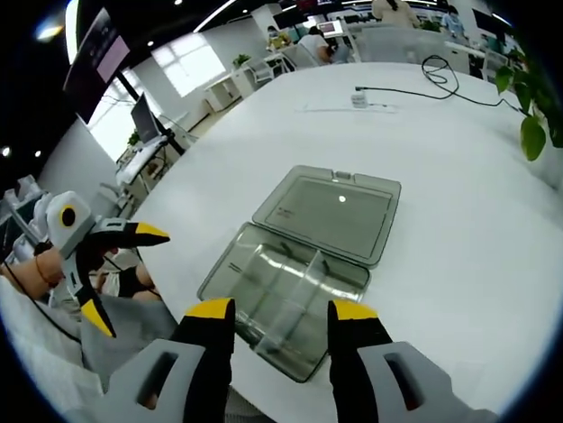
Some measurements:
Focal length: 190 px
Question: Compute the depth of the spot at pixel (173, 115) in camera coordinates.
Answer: About 377.2 cm

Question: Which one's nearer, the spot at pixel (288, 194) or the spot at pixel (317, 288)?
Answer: The spot at pixel (317, 288)

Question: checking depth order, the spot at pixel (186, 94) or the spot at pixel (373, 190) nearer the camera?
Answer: The spot at pixel (373, 190)

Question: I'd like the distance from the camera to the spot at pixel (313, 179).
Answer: About 27.2 cm

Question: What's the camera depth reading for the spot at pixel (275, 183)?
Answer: About 34.2 cm

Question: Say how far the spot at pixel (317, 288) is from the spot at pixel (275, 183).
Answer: About 20.4 cm

